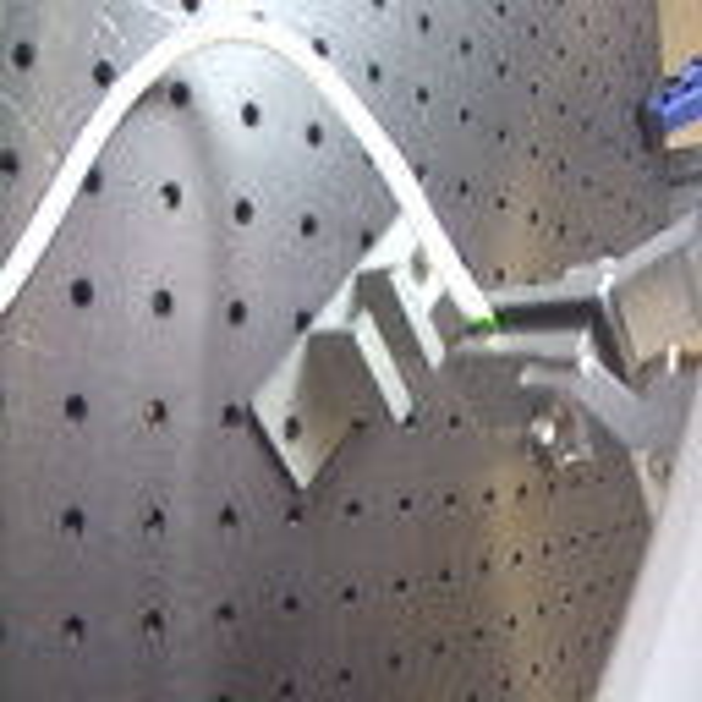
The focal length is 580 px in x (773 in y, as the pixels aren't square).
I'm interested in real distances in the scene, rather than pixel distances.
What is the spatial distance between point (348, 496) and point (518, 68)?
174 millimetres

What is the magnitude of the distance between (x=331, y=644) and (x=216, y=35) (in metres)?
0.162

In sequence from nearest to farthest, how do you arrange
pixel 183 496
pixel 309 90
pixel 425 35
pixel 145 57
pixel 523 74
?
pixel 145 57, pixel 183 496, pixel 309 90, pixel 425 35, pixel 523 74

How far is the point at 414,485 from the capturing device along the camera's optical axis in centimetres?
22.6

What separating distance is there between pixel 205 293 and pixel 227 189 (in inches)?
1.03

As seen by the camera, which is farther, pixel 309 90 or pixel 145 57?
pixel 309 90

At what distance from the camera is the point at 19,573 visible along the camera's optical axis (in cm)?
14.1

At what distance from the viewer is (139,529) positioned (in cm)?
16.2

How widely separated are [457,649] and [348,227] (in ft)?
0.486

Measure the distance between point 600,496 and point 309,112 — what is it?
0.235m

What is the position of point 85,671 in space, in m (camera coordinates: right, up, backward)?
(-0.082, -0.072, -0.151)

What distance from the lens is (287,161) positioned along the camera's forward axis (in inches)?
7.46

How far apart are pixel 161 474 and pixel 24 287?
5.8 centimetres

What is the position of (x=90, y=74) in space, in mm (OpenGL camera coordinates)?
(-78, 62, -149)

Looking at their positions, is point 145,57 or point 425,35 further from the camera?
point 425,35

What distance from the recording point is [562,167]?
286mm

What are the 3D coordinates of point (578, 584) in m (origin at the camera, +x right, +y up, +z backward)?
(0.127, -0.098, -0.303)

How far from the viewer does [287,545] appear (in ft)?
0.633

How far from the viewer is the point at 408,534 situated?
225mm

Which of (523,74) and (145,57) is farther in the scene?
(523,74)

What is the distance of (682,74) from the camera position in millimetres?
333

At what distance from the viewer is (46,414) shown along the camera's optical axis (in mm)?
146

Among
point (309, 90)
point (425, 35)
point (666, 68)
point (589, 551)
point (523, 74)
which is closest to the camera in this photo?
point (309, 90)
